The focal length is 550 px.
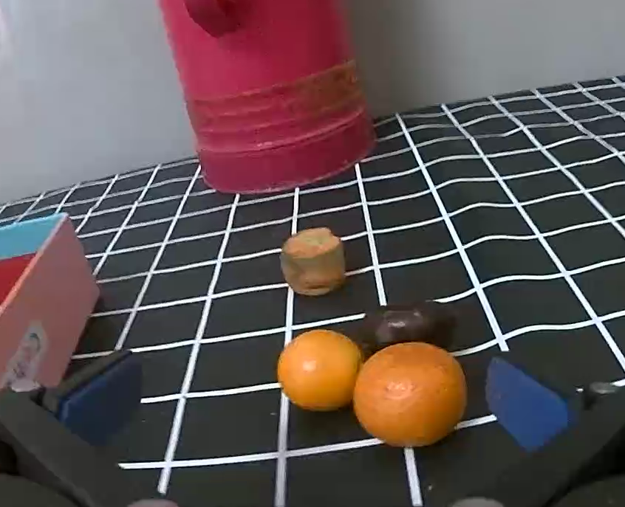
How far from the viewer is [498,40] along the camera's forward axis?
0.49m

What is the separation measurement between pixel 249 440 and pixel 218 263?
0.480 ft

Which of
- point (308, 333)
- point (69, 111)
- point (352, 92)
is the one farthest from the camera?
point (69, 111)

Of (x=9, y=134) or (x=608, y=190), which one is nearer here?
(x=608, y=190)

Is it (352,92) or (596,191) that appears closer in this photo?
(596,191)

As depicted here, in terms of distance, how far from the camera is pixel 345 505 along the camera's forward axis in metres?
0.17

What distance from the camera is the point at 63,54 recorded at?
0.49 m

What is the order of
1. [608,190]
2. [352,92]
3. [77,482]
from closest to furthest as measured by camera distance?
[77,482] → [608,190] → [352,92]

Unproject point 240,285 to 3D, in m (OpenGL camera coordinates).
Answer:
(-0.040, -0.018, -0.303)

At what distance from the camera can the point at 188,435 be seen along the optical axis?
0.21m

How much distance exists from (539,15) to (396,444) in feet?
1.52

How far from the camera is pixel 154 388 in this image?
241 millimetres

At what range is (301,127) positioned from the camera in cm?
38.6

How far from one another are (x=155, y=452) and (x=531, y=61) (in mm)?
487

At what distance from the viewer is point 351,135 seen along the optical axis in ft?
1.35

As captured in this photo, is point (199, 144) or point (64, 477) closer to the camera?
point (64, 477)

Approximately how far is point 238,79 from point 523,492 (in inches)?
13.75

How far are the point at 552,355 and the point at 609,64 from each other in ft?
1.42

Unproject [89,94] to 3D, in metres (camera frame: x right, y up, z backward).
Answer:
(-0.227, 0.160, -0.510)

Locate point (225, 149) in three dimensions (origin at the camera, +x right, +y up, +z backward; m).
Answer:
(-0.065, 0.077, -0.402)

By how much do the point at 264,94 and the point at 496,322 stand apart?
0.23m

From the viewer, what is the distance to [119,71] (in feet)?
1.64

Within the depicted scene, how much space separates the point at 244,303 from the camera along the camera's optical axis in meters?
0.29
